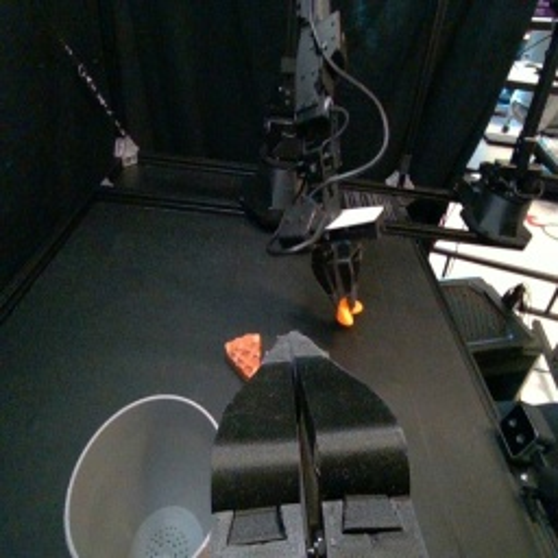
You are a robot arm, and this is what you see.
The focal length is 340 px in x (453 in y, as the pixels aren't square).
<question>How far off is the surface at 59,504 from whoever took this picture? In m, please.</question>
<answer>0.396 m</answer>
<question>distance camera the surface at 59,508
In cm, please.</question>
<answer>39.4 cm</answer>
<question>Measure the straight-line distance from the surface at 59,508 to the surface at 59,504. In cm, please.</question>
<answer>0.4 cm</answer>
